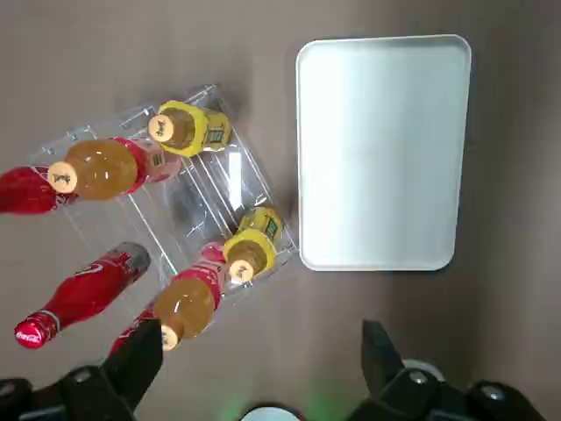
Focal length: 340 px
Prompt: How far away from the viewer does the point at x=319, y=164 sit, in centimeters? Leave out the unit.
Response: 57.2

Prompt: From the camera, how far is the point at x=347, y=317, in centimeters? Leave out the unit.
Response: 63.5

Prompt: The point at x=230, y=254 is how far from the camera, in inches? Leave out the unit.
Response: 16.8

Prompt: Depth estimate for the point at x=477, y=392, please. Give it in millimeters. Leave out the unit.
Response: 90

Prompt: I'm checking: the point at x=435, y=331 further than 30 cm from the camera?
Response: Yes

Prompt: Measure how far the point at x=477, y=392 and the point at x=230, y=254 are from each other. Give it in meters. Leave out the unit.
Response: 0.357

